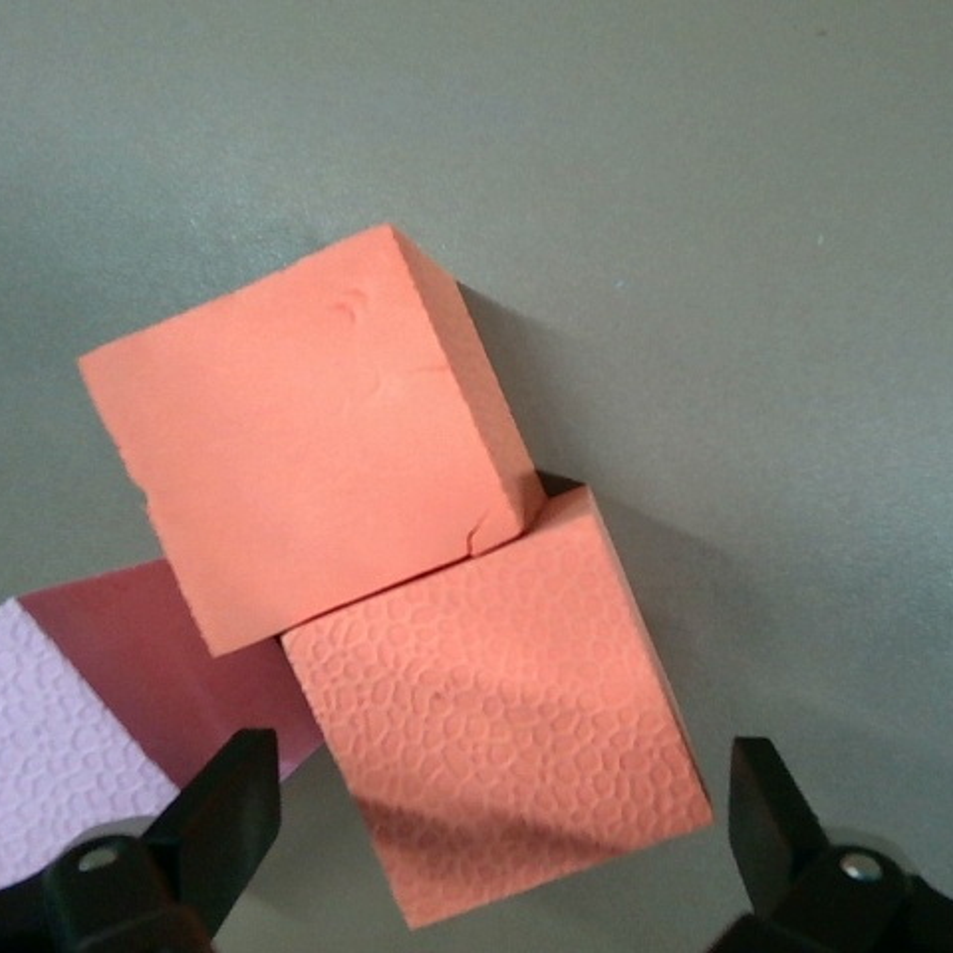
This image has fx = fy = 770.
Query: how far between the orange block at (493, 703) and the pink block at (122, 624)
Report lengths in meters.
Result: 0.077
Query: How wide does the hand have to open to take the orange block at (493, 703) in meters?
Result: 0.058
